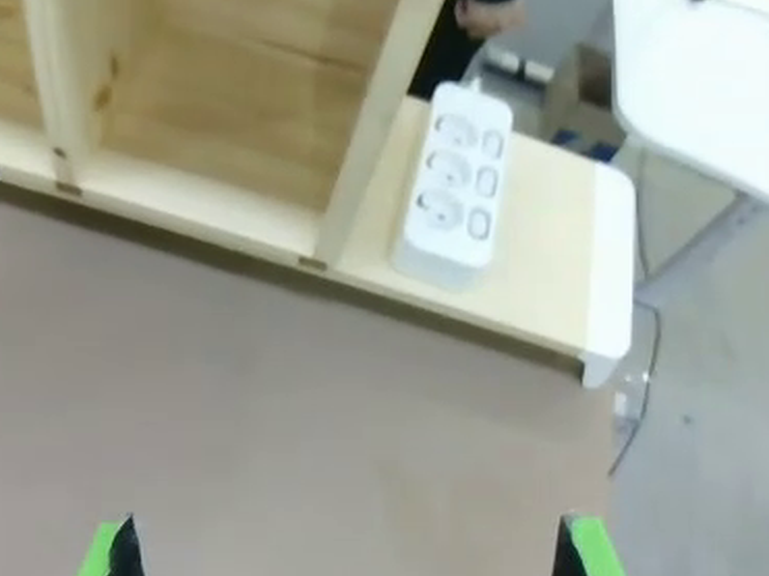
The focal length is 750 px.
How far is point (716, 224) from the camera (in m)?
1.023
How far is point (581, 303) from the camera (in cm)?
58.8
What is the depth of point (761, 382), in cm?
177.2
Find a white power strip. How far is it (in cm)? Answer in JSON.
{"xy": [446, 241], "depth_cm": 53.6}
